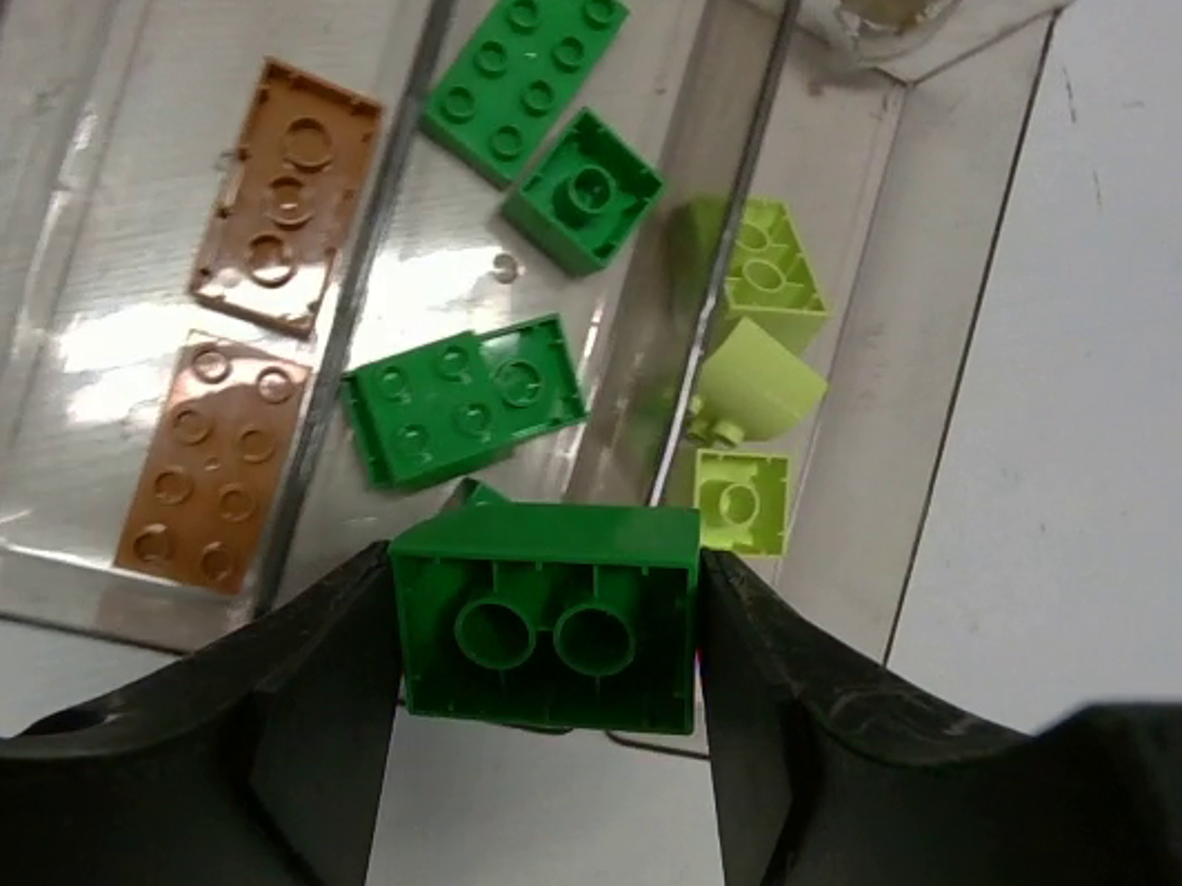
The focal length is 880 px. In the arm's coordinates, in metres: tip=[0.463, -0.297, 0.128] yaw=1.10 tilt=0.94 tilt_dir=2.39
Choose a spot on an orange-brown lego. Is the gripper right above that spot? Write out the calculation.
Orange-brown lego: at (281, 218)
Going straight down, the gripper lands at: (552, 568)
Error right in the image ≈ -0.042 m
Error up in the image ≈ 0.083 m
Image right, in the arm's axes = (cos(yaw), sin(yaw)) = (cos(1.10), sin(1.10)) = (0.454, 0.891)
Image up, in the arm's axes = (-sin(yaw), cos(yaw)) = (-0.891, 0.454)
Move = error right * image right + error up * image up = -0.042 * (0.454, 0.891) + 0.083 * (-0.891, 0.454) = (-0.093, 0.000) m
Goal = tip + move = (0.463, -0.297) + (-0.093, 0.000) = (0.370, -0.297) m
Distance to move = sqrt((-0.093)^2 + 0.000^2) = 0.093 m
Lined up (within 0.02 m)? 0.093 >= 0.02, so no
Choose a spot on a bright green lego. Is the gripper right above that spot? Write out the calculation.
Bright green lego: at (547, 29)
Going straight down, the gripper lands at: (552, 568)
Error right in the image ≈ 0.028 m
Error up in the image ≈ 0.141 m
Image right, in the arm's axes = (cos(yaw), sin(yaw)) = (cos(1.10), sin(1.10)) = (0.454, 0.891)
Image up, in the arm's axes = (-sin(yaw), cos(yaw)) = (-0.891, 0.454)
Move = error right * image right + error up * image up = 0.028 * (0.454, 0.891) + 0.141 * (-0.891, 0.454) = (-0.113, 0.089) m
Goal = tip + move = (0.463, -0.297) + (-0.113, 0.089) = (0.350, -0.208) m
Distance to move = sqrt((-0.113)^2 + 0.089^2) = 0.144 m
Lined up (within 0.02 m)? 0.144 >= 0.02, so no
